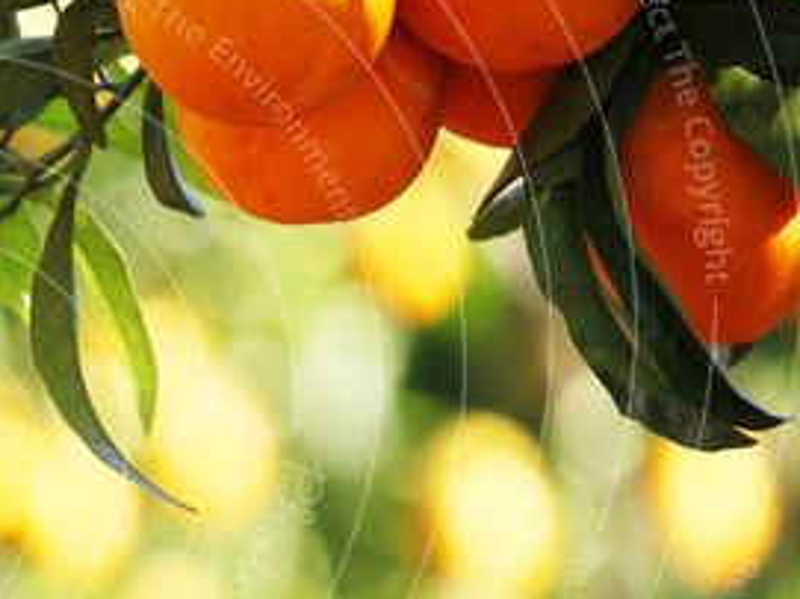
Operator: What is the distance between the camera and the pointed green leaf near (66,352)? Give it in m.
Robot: 1.02 m
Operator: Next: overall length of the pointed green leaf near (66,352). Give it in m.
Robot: 0.08 m
